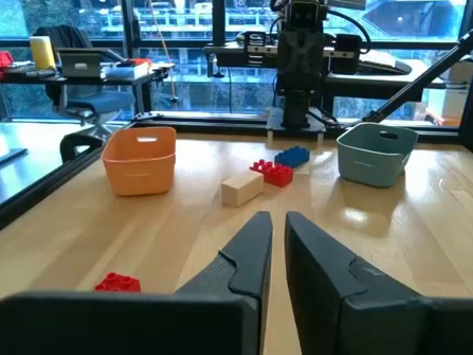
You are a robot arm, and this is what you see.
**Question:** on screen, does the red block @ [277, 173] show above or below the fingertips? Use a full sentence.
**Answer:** The red block @ [277, 173] appears above the fingertips in the frame.

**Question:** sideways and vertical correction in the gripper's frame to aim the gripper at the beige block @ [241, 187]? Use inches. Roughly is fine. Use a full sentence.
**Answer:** The in-plane displacement from the gripper axis to the beige block @ [241, 187] amounts to 1 in left and 5 in down.

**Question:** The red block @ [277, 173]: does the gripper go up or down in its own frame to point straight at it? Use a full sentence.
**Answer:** In the end effector's frame, the vertical direction toward the red block @ [277, 173] is down.

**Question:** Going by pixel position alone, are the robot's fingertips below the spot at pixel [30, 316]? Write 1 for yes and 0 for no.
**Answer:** 0.

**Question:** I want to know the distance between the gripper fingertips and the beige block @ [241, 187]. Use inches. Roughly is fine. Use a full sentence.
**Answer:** Right now, the beige block @ [241, 187] is 14 in from the gripper tips.

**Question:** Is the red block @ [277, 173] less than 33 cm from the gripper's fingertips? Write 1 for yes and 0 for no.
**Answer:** 0

